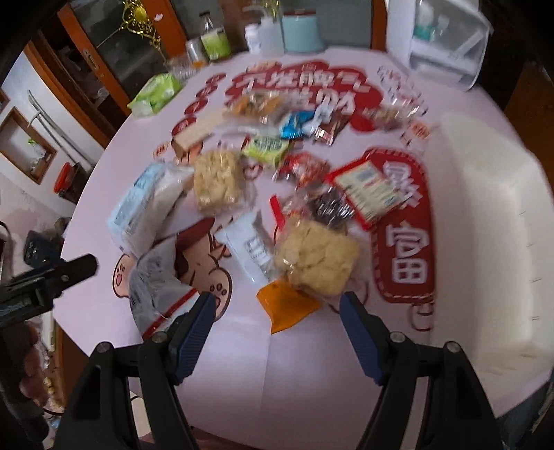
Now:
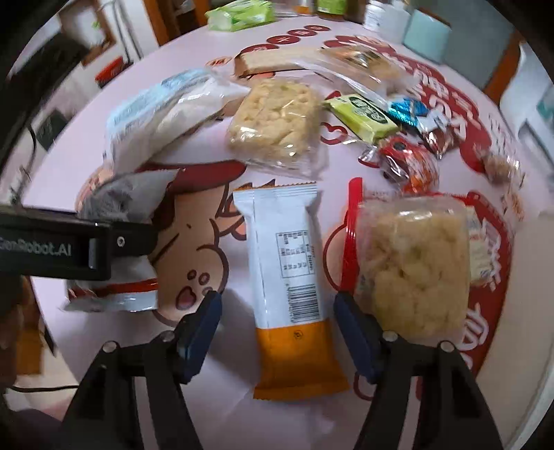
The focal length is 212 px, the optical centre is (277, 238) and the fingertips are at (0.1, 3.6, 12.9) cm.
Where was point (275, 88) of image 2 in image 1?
[207, 161]
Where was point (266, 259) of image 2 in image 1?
[244, 258]
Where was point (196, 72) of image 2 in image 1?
[153, 169]
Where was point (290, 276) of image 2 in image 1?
[258, 260]
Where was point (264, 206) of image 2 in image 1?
[232, 234]
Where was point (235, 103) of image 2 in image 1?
[189, 180]
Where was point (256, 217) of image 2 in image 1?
[230, 241]
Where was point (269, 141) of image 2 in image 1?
[219, 199]
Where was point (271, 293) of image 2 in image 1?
[253, 273]
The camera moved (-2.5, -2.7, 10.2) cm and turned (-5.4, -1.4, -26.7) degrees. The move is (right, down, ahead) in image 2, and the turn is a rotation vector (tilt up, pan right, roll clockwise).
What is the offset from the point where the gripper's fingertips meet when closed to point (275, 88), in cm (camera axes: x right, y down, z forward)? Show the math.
In image 1: (207, 161)
Lens distortion: too large to triangulate
Estimated depth ~ 14.8 cm
Right of the camera ~ -0.2 cm
Down from the camera ~ -12.8 cm
From the fingertips = (right, down, depth) - fingertips = (-0.2, -12.8, 14.8) - (0.1, 3.6, 12.9) = (-0.3, -16.4, 1.9) cm
Is that point where the fingertips would close? no
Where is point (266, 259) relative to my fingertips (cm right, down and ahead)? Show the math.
In image 1: (244, 258)
Lens distortion: small
Without the rotation = (244, 258) rotated by (5.4, 1.4, 26.7) degrees = (248, 223)
Parallax in y = 223 - 259 = -36 px
Pixels from centre = 223 - 238 = -15 px
Depth = (focal length * move down - pixels from centre * move ahead) / parallax = (212 * (-2.7) - (-15) * 10.2) / (-36) = (-572.4 - (-153)) / (-36) = -419.4 / (-36) = 11.6 cm
Right of the camera = (x - centre x) * depth / focal length = (266 - 277) * 11.6 / 212 = -0.6 cm
Down from the camera = (y - centre y) * depth / focal length = (259 - 238) * 11.6 / 212 = 1.1 cm
From the fingertips = (right, down, depth) - fingertips = (-0.6, 1.1, 11.6) - (0.1, 3.6, 12.9) = (-0.7, -2.5, -1.3) cm
Is that point where the fingertips would close? no
